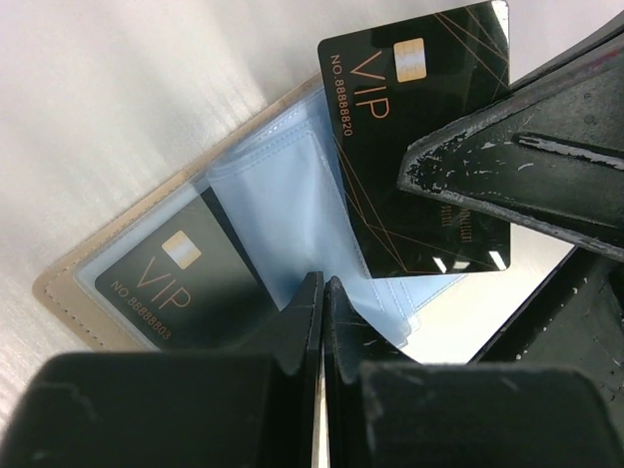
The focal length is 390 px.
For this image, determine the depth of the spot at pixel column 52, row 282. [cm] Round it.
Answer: Its depth is about 12cm.
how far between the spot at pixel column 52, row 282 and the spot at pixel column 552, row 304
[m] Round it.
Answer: I get 0.24m.
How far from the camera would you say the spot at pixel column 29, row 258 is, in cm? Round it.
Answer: That's 12cm.
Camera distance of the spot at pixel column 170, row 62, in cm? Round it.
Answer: Maybe 13cm.
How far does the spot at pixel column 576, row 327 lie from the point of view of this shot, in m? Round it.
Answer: 0.22m or so.
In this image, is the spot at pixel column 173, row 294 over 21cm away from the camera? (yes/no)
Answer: No.
